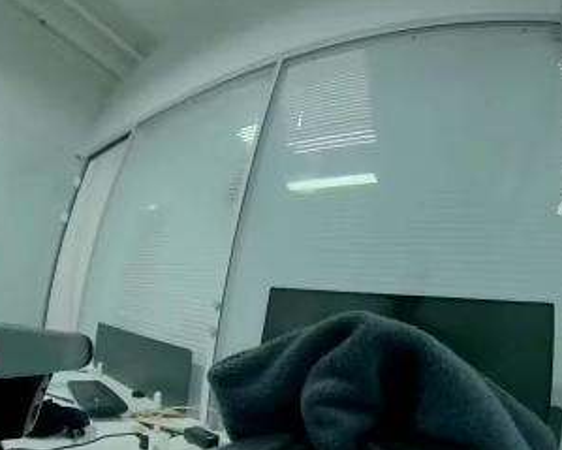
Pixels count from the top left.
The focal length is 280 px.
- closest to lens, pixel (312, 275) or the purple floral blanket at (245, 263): Not in this picture
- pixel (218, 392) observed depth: 10.4 centimetres
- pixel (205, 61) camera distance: 190.4 centimetres
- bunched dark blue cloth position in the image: (382, 377)
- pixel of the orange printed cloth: Not in the image
